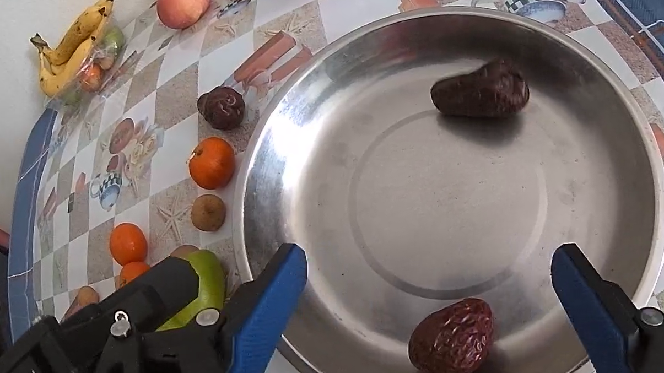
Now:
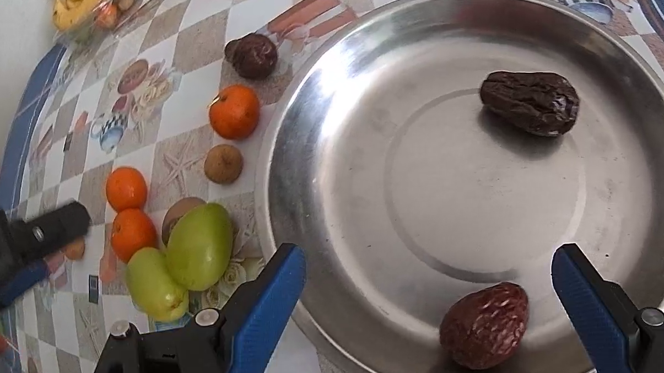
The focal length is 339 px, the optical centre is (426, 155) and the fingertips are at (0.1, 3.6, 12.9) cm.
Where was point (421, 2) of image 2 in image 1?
[367, 33]
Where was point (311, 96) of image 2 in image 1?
[274, 140]
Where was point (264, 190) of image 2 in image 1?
[241, 235]
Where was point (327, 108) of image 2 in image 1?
[291, 150]
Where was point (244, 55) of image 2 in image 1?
[212, 109]
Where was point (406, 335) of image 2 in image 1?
[382, 355]
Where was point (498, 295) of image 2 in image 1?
[458, 311]
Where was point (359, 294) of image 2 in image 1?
[336, 321]
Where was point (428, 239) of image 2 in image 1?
[396, 263]
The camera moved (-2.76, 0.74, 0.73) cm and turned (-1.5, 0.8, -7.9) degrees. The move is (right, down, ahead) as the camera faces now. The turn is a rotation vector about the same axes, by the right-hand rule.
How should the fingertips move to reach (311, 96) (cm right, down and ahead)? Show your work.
In image 1: (274, 140)
Lens distortion: too large to triangulate
Estimated depth ≈ 18.1 cm
Right of the camera ≈ -6.4 cm
Down from the camera ≈ -3.4 cm
From the fingertips = (right, down, depth) − fingertips = (-6.4, -3.4, 18.1) − (0.1, 3.6, 12.9) = (-6.5, -7.0, 5.2) cm
Between the fingers? no
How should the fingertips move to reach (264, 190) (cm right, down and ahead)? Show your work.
In image 1: (241, 235)
Lens distortion: too large to triangulate
Estimated depth ≈ 15.1 cm
Right of the camera ≈ -7.9 cm
Down from the camera ≈ 1.7 cm
From the fingertips = (right, down, depth) − fingertips = (-7.9, 1.7, 15.1) − (0.1, 3.6, 12.9) = (-8.0, -1.9, 2.2) cm
Between the fingers? no
